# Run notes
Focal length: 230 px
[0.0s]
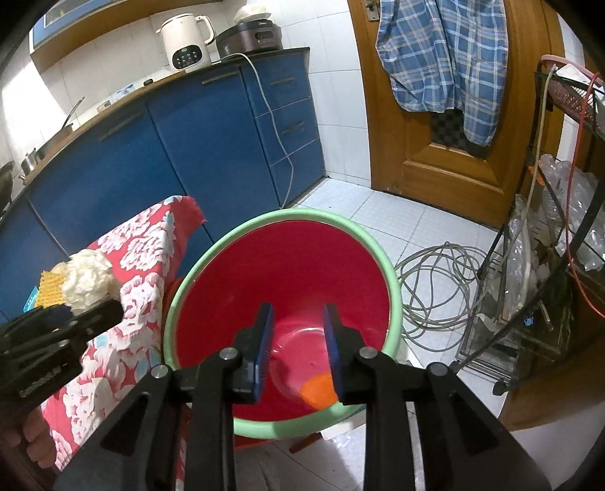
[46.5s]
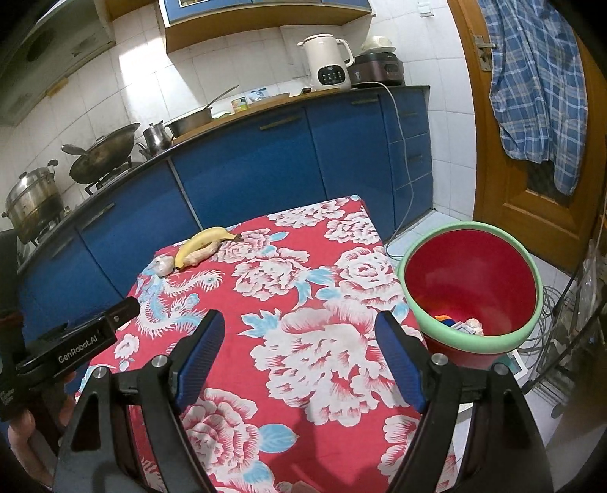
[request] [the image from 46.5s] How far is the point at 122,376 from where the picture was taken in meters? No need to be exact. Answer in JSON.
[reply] {"result_m": 0.06}
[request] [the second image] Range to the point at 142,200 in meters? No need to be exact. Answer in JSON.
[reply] {"result_m": 0.56}
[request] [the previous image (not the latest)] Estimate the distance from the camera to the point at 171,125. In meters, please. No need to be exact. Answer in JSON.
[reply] {"result_m": 0.58}
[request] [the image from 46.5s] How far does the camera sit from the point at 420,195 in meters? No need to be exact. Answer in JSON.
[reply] {"result_m": 1.19}
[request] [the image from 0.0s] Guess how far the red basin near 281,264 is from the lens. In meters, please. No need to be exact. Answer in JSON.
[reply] {"result_m": 0.33}
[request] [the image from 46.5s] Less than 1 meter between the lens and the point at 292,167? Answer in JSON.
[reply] {"result": true}
